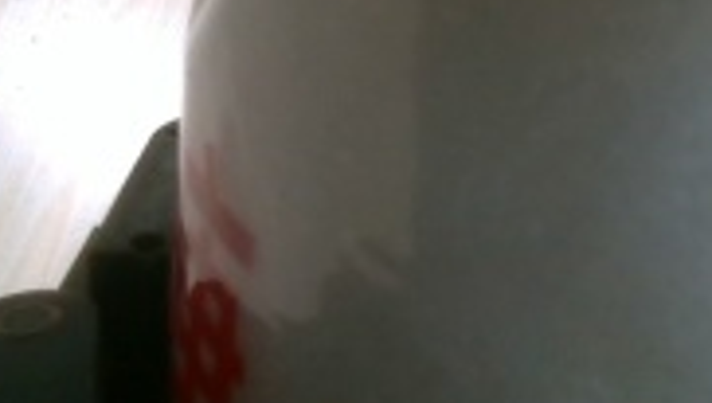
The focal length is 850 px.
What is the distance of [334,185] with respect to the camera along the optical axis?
65 millimetres

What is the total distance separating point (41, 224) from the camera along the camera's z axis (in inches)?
11.00

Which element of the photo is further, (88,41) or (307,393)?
(88,41)

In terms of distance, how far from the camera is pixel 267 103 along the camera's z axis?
0.07 m

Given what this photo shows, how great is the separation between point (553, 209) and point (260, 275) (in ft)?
0.08

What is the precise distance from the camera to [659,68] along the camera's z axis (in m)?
0.06

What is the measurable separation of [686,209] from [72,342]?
5.2 cm

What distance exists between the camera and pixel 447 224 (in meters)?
0.06

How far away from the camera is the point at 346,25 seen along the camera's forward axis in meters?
0.06

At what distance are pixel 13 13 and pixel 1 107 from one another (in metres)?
0.03

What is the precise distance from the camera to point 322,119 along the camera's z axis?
0.212 ft

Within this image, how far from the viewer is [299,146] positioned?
0.07 m

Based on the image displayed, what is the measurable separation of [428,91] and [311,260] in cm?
1.6

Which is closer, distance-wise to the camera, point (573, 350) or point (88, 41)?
point (573, 350)

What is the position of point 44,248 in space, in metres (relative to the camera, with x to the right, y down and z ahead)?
(-0.105, 0.015, 0.286)

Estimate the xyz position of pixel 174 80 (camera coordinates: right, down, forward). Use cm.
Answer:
(-7.3, -4.9, 33.4)
